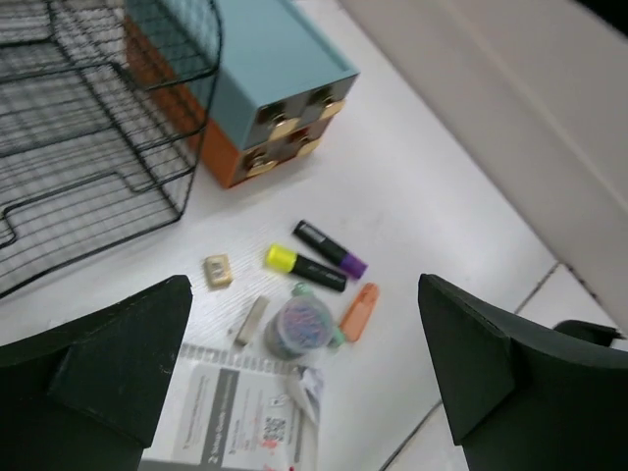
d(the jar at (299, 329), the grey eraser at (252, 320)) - 2.2 inches
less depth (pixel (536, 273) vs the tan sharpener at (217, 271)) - the tan sharpener at (217, 271)
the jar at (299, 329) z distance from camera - 15.4 inches
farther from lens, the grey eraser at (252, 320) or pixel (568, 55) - pixel (568, 55)
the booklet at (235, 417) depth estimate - 14.6 inches
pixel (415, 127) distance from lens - 28.0 inches
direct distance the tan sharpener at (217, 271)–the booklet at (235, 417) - 5.9 inches
